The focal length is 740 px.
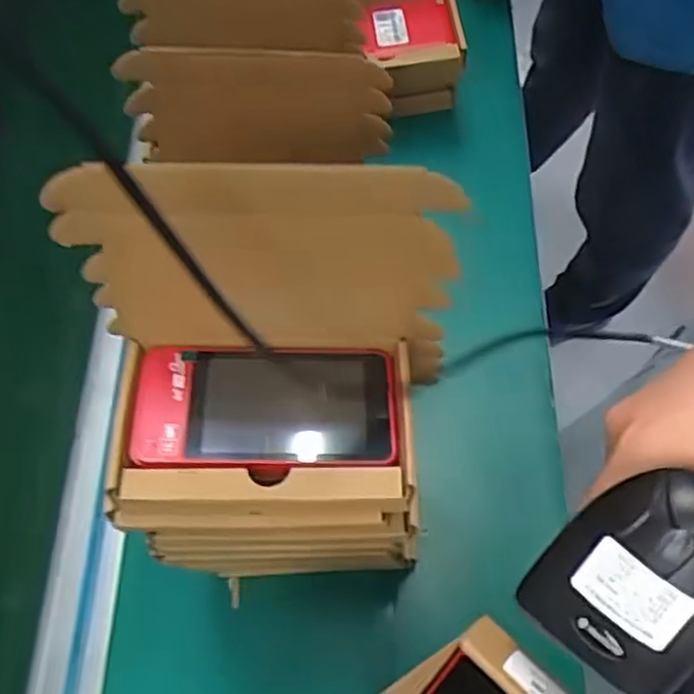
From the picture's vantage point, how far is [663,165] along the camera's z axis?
83.7 centimetres

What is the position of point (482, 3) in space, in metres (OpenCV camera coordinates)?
(0.134, -0.338, 0.730)

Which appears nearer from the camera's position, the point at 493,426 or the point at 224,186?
the point at 224,186

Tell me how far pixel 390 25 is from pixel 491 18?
177mm

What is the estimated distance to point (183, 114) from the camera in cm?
45.7

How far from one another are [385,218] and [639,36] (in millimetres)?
449

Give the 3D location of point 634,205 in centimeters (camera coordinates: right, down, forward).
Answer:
(36.5, -18.0, 94.3)

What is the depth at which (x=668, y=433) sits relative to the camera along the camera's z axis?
294 millimetres

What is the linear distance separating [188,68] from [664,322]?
105.7 centimetres

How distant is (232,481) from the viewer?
0.32 m

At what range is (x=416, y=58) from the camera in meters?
0.58

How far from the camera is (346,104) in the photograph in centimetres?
46.1

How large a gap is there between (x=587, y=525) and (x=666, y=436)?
47 mm

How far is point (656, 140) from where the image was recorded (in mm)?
808

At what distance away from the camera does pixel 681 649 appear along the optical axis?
0.890 feet

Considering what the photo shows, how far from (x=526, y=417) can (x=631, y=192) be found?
0.52 metres

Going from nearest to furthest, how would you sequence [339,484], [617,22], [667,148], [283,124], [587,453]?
[339,484] → [283,124] → [617,22] → [587,453] → [667,148]

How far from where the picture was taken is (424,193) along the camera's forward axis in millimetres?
286

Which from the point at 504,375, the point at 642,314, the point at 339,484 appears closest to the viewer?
the point at 339,484

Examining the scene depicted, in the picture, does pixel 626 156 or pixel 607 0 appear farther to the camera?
pixel 626 156

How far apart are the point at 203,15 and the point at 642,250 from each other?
0.73 meters

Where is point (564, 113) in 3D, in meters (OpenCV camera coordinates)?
(0.355, -0.380, 1.208)

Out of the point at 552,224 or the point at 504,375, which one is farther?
the point at 552,224
